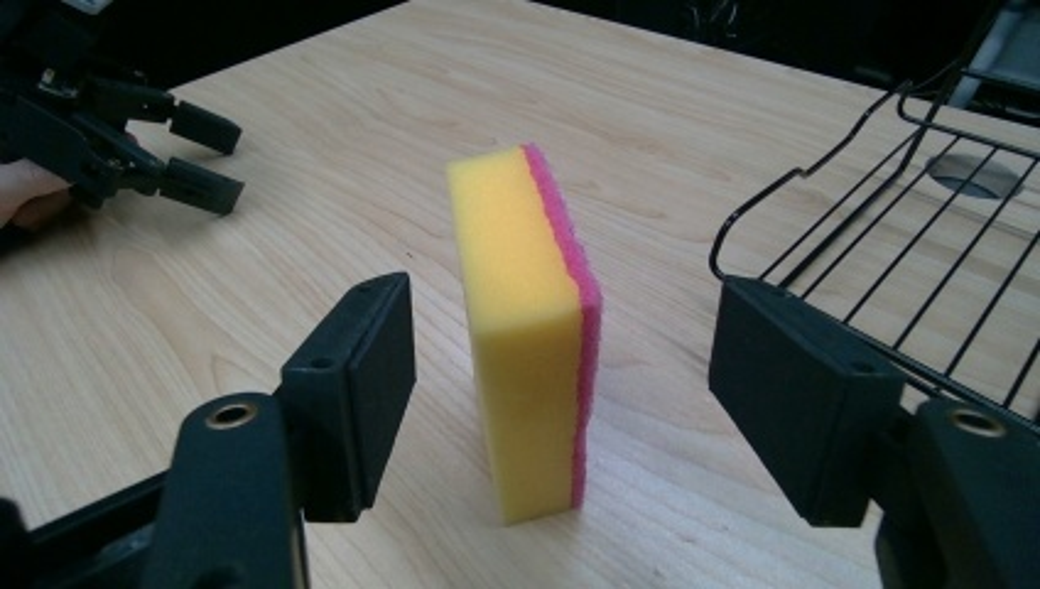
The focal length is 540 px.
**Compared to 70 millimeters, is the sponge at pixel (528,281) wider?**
Nope

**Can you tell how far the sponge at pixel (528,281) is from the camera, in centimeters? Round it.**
Approx. 12 centimeters

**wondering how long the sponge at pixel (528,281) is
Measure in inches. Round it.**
Approx. 5 inches

